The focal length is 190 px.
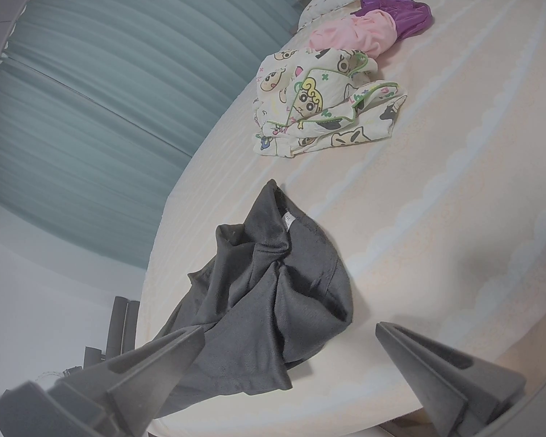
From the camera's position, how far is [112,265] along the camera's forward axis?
1.938m

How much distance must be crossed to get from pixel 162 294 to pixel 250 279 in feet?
1.485

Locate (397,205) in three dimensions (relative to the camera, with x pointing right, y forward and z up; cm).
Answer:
(9.5, 12.7, 1.1)

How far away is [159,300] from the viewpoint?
48.3cm

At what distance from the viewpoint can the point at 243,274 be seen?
0.196 m

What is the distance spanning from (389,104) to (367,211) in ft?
0.424

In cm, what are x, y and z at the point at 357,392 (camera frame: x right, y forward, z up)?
(5.5, 8.6, -11.5)

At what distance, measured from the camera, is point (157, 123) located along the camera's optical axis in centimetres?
134.9

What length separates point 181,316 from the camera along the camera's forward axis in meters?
0.280

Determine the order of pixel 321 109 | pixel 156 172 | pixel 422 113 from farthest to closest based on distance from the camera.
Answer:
pixel 156 172 > pixel 321 109 > pixel 422 113

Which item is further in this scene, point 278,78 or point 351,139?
point 278,78

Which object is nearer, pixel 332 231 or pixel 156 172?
pixel 332 231

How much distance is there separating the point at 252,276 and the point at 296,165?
0.515 feet

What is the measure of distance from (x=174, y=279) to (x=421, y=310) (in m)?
0.507

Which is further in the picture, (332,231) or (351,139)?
(351,139)

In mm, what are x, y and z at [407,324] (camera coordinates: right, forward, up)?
(82, 87, -64)

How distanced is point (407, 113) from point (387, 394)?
24.1cm

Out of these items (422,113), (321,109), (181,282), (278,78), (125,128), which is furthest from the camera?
(125,128)

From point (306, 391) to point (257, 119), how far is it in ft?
1.307

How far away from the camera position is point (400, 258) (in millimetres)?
109

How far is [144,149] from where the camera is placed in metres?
1.441

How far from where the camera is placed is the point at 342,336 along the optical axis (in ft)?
0.368

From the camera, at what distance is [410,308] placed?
0.090 meters
